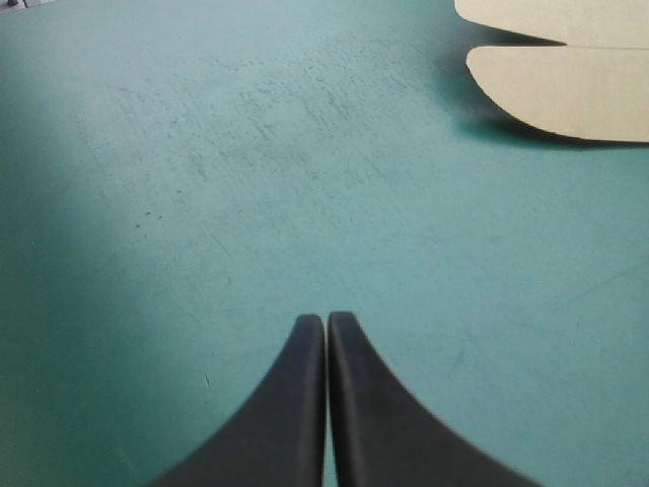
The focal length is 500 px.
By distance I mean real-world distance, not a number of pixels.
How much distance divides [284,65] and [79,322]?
32.7cm

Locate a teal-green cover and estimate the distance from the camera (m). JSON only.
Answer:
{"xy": [202, 222], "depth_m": 0.376}

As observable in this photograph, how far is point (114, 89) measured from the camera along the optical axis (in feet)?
1.650

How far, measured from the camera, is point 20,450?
0.268 m

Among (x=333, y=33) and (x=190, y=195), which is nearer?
(x=190, y=195)

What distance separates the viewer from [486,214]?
14.71 inches

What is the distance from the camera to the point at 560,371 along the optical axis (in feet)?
0.950

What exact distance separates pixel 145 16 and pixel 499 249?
499mm

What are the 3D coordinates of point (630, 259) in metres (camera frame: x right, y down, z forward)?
(0.209, 0.028, 0.342)

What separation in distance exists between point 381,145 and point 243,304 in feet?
0.624

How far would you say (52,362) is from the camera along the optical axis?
0.991ft

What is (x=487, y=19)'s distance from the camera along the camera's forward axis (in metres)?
0.471

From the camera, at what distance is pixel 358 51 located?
0.542 meters

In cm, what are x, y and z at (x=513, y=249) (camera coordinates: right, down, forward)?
(13.4, 2.1, 35.1)

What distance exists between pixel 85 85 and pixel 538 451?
0.497 m

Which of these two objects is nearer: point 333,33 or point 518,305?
point 518,305

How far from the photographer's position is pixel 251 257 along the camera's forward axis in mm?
352
